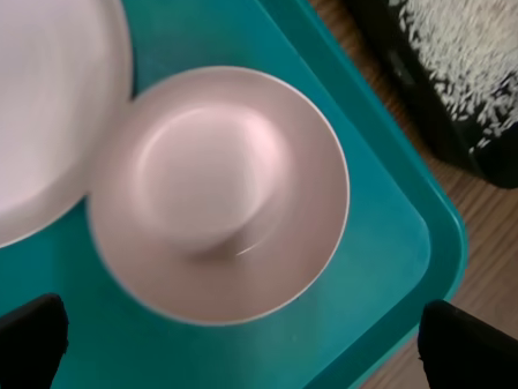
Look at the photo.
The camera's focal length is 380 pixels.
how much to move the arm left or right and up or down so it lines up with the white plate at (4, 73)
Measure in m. 0.121 metres left, 0.039 metres up
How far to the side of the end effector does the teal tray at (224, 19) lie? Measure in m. 0.011 metres left
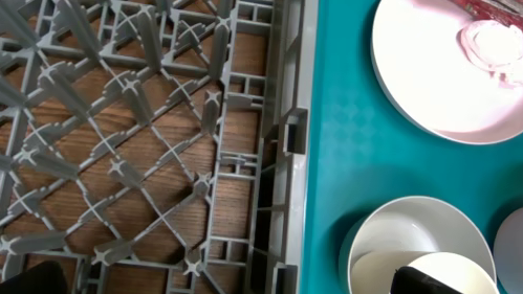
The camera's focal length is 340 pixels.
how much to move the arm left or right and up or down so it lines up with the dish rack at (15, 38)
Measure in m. 0.169 metres left, 0.042 metres up
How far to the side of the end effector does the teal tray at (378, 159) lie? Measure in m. 0.140 metres right
